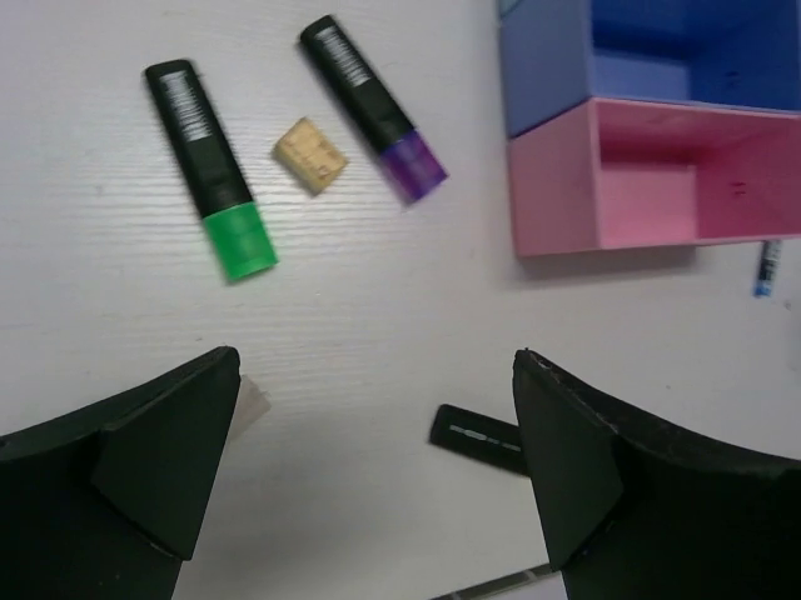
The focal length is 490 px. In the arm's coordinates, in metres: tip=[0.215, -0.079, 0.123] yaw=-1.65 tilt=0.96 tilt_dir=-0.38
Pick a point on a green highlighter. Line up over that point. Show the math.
Green highlighter: pixel (223, 199)
Spot straight below the gripper: (296, 340)
Offset right in the picture ≈ -0.037 m
Offset up in the picture ≈ 0.067 m
Picture right, in the arm's axes = (cos(yaw), sin(yaw)) = (cos(-1.65), sin(-1.65)) = (-0.079, -0.997)
Picture up, in the arm's axes = (-sin(yaw), cos(yaw)) = (0.997, -0.079)
Move = offset right * picture right + offset up * picture up = -0.037 * (-0.079, -0.997) + 0.067 * (0.997, -0.079) = (0.070, 0.032) m
New position = tip + move = (0.215, -0.079) + (0.070, 0.032) = (0.285, -0.047) m
Distance to move = sqrt(0.070^2 + 0.032^2) = 0.077 m
Lined up before the move (within 0.02 m)? 0.077 >= 0.02, so no
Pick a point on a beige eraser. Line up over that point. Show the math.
Beige eraser: pixel (304, 149)
Spot straight below the gripper: (296, 340)
Offset right in the picture ≈ 0.000 m
Offset up in the picture ≈ 0.096 m
Picture right, in the arm's axes = (cos(yaw), sin(yaw)) = (cos(-1.65), sin(-1.65)) = (-0.079, -0.997)
Picture up, in the arm's axes = (-sin(yaw), cos(yaw)) = (0.997, -0.079)
Move = offset right * picture right + offset up * picture up = 0.000 * (-0.079, -0.997) + 0.096 * (0.997, -0.079) = (0.096, -0.008) m
New position = tip + move = (0.215, -0.079) + (0.096, -0.008) = (0.311, -0.087) m
Distance to move = sqrt(0.096^2 + (-0.008)^2) = 0.096 m
Lined up before the move (within 0.02 m)? 0.096 >= 0.02, so no
